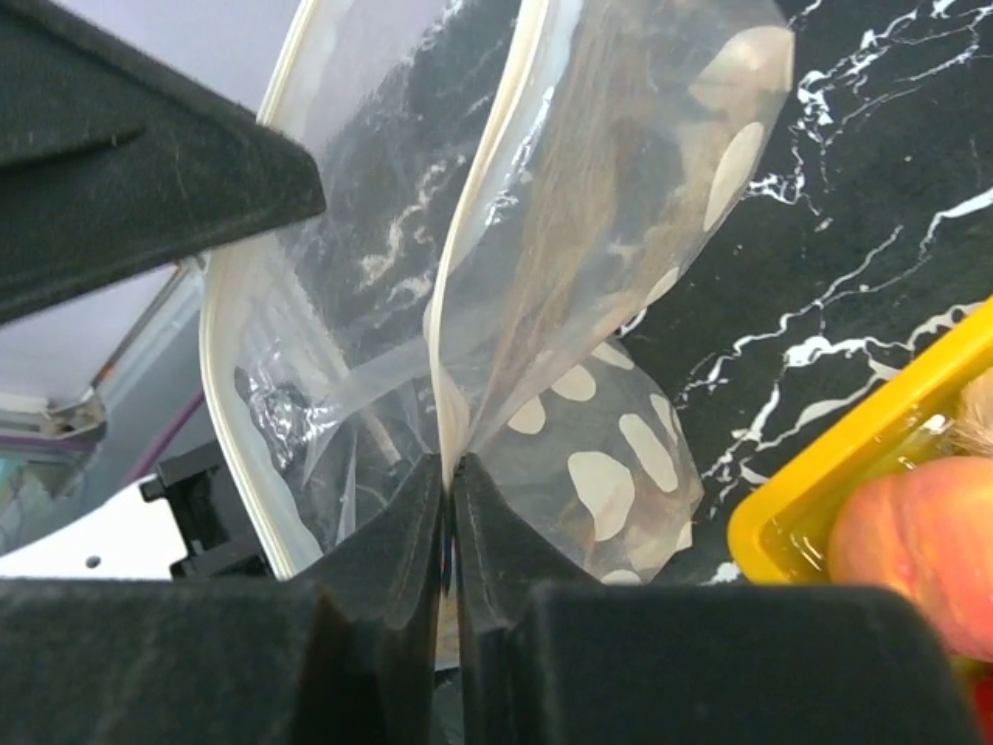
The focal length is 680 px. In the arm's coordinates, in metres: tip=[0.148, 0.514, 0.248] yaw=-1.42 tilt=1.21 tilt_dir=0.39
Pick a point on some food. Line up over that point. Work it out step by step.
Food: pixel (959, 534)
Where the gripper would land: (679, 516)
Offset right in the picture: about 0.107 m
Offset up in the picture: about -0.015 m
Picture right, in the arm's axes = (cos(yaw), sin(yaw)) = (cos(-1.42), sin(-1.42)) = (0.150, -0.989)
Picture up, in the arm's axes = (-sin(yaw), cos(yaw)) = (0.989, 0.150)
Move = offset right * picture right + offset up * picture up = 0.107 * (0.150, -0.989) + (-0.015) * (0.989, 0.150) = (0.001, -0.108) m
Goal = tip + move = (0.148, 0.514) + (0.001, -0.108) = (0.149, 0.406) m
Length of the move = sqrt(0.001^2 + (-0.108)^2) = 0.108 m
Lined up before moving (within 0.02 m)? 0.108 >= 0.02, so no
